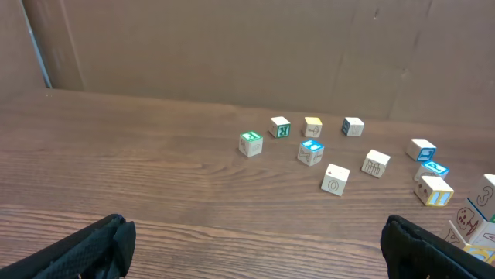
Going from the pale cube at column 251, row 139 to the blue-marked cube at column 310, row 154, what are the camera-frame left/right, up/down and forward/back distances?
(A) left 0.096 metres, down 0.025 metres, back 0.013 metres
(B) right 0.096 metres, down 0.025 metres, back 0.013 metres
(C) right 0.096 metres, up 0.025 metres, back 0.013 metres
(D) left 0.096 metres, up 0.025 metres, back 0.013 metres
B
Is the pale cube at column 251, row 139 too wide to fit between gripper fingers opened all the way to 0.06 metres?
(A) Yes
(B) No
B
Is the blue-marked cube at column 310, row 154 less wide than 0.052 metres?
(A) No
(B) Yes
B
